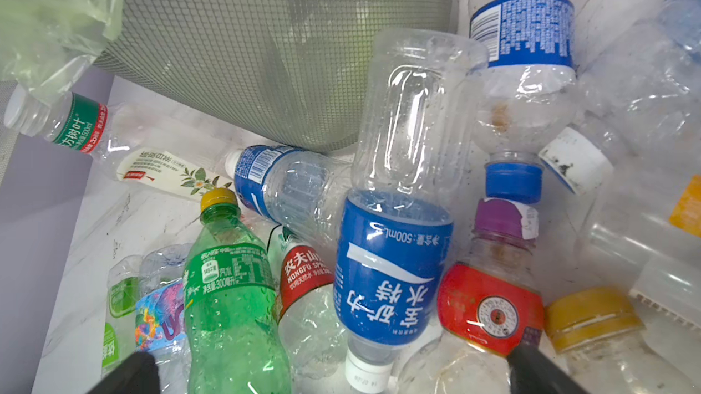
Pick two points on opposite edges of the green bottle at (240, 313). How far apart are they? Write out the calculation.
Real size ≈ 5.9 cm
Edges: (185, 318), (273, 311)
Apparent size = √((273 - 185)² + (318 - 311)²) = 88 px
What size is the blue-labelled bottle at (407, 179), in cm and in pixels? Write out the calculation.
Real size ≈ 21.1 cm
Edges: (368, 393), (434, 32)
Apparent size = √((434 - 368)² + (393 - 32)²) = 367 px
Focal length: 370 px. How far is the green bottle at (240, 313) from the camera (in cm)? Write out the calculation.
Depth = focal length · real size / apparent size = 370 · 5.9 / 88 = 24.8 cm
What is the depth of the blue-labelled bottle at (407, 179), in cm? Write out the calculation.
Depth = focal length · real size / apparent size = 370 · 21.1 / 367 = 21.3 cm
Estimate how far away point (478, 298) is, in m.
0.188
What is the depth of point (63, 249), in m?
0.684
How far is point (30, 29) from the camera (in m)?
0.146
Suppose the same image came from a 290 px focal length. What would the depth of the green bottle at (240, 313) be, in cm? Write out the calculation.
Depth = focal length · real size / apparent size = 290 · 5.9 / 88 = 19.4 cm
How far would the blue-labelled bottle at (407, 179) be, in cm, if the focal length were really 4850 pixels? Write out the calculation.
Depth = focal length · real size / apparent size = 4850 · 21.1 / 367 = 278.8 cm
